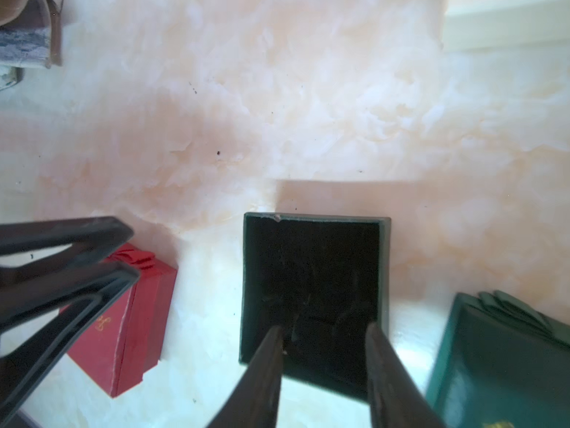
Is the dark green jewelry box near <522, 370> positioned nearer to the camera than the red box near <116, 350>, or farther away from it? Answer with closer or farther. closer
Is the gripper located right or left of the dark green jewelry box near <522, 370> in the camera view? left
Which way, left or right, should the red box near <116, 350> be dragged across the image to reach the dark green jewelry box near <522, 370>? right
